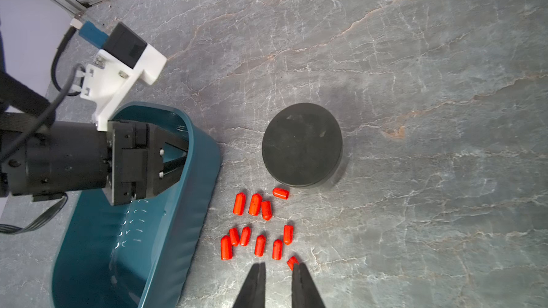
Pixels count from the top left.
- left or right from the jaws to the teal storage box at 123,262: left
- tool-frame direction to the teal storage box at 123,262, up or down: down
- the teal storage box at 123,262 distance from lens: 11.6 inches
